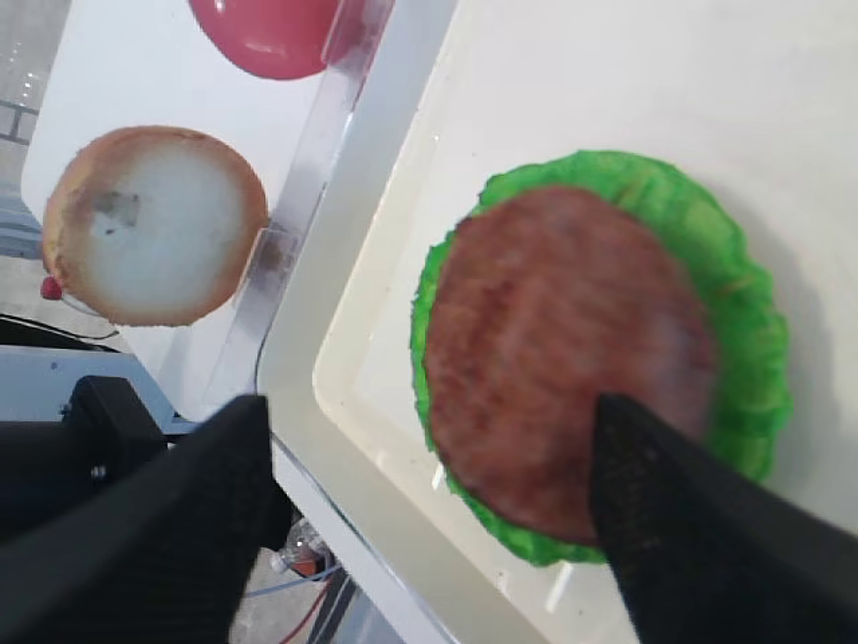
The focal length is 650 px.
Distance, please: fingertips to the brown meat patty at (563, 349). ~44 millimeters
